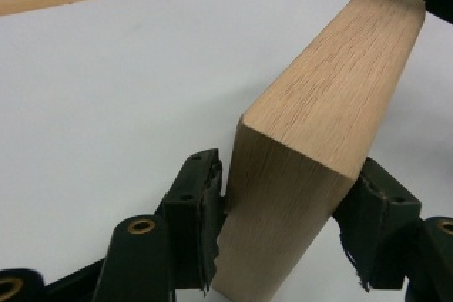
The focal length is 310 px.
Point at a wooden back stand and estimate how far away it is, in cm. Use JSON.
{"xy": [308, 126], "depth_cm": 7.6}
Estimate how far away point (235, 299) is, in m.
0.152
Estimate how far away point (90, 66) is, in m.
0.256
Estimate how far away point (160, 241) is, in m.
0.065
